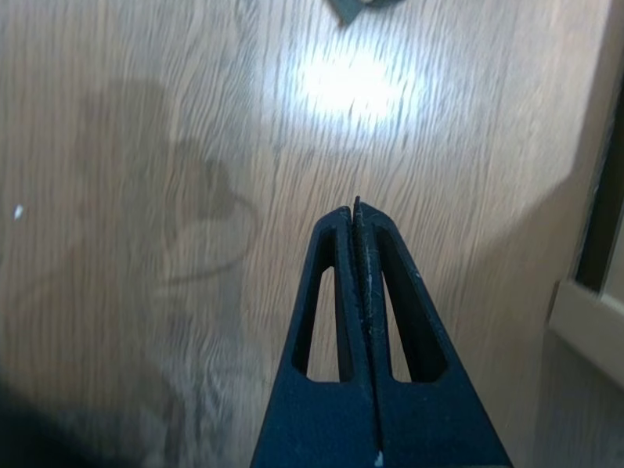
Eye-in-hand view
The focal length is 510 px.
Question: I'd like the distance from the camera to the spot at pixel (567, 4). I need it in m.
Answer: 0.520

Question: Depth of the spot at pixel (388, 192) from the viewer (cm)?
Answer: 54.7

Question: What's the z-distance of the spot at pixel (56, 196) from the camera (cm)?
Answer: 50.2

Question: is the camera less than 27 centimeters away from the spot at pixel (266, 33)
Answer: no

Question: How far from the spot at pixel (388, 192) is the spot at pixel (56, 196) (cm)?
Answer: 34.3

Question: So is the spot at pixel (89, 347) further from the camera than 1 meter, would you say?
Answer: no

